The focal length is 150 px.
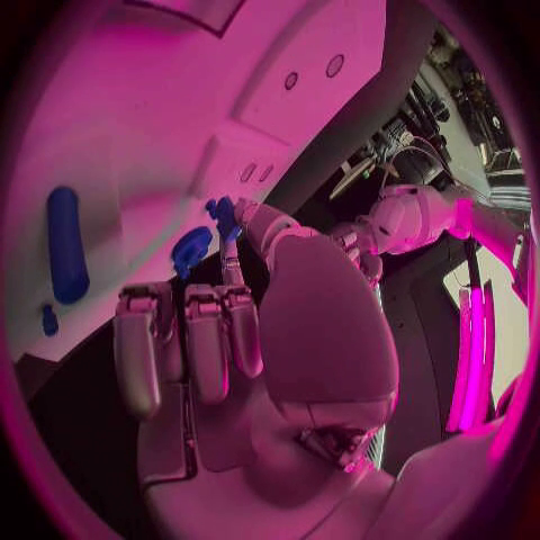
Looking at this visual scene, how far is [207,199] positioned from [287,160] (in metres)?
0.12

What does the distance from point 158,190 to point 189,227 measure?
0.256ft

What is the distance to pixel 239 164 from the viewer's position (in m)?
0.13

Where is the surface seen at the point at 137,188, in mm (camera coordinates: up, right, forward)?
(41, -81, 70)

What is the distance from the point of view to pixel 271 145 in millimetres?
139

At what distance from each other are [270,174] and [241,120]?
4.34 inches

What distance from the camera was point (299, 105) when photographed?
10.6 cm

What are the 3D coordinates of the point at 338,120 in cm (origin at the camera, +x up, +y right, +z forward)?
(18.3, 11.0, 17.4)

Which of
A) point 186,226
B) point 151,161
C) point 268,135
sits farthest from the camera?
point 186,226

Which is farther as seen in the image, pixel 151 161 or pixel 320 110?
pixel 320 110

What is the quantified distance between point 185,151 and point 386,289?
2959 mm

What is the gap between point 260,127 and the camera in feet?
0.35

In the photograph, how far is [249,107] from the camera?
81mm

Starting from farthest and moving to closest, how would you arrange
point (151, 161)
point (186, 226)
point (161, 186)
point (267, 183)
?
1. point (267, 183)
2. point (186, 226)
3. point (161, 186)
4. point (151, 161)

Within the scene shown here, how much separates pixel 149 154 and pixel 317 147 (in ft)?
0.82

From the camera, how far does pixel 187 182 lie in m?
0.10

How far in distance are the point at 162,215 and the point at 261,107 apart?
0.346 feet

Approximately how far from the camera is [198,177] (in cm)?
10.7

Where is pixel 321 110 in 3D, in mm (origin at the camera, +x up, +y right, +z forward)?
(146, 63, 130)

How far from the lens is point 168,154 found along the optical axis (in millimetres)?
71

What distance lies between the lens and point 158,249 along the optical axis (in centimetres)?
14.0

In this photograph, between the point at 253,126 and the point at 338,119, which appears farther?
the point at 338,119

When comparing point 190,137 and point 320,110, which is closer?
point 190,137
